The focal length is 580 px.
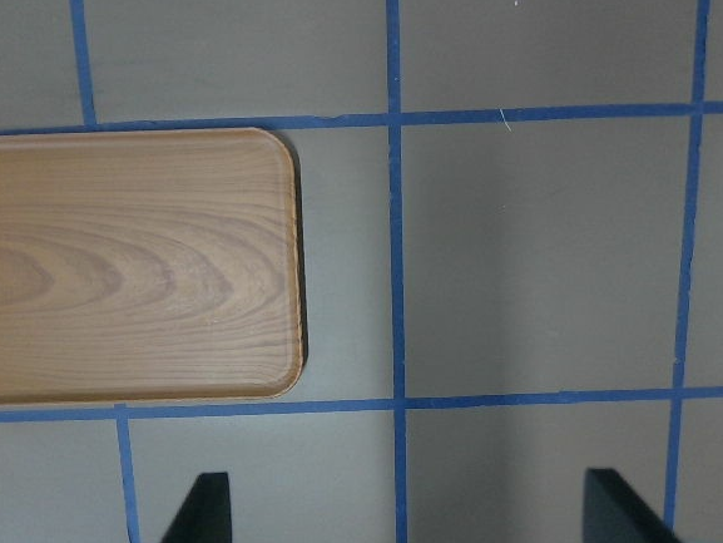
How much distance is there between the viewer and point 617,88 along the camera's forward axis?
0.46m

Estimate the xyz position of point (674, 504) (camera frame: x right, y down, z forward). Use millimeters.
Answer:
(280, 209, 519)

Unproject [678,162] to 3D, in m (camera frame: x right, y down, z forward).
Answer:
(0.256, -0.088, 0.471)

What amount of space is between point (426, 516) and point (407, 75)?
378 mm

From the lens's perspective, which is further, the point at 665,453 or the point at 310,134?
the point at 665,453

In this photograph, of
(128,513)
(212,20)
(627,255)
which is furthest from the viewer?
(128,513)

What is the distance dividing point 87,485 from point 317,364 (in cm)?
23.4

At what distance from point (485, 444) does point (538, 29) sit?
34.5 cm

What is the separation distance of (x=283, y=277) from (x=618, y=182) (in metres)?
0.28

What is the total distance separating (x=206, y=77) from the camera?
0.46 m

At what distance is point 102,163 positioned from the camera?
1.523ft

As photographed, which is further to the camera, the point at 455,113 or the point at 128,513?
the point at 128,513

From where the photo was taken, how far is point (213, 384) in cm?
49.4

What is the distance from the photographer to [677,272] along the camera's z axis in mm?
485

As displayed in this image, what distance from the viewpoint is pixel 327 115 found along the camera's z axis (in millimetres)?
462

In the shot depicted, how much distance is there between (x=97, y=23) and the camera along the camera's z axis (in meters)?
0.45

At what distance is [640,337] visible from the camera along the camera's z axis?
1.620 ft

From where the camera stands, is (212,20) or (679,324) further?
(679,324)

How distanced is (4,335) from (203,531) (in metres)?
0.45

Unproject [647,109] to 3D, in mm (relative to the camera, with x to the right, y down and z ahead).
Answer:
(227, -129, 464)

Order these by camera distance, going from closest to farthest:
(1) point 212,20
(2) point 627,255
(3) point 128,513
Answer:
(1) point 212,20, (2) point 627,255, (3) point 128,513

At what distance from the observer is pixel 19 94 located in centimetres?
45.6

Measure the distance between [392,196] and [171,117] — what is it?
0.614ft
